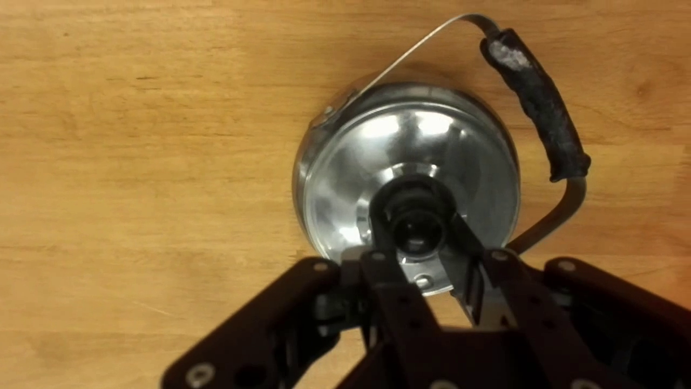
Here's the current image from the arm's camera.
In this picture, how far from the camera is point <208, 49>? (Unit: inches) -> Approximately 8.9 in.
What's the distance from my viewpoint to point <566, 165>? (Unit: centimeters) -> Approximately 17.6 cm.
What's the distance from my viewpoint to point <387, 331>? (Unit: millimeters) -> Approximately 87 mm.
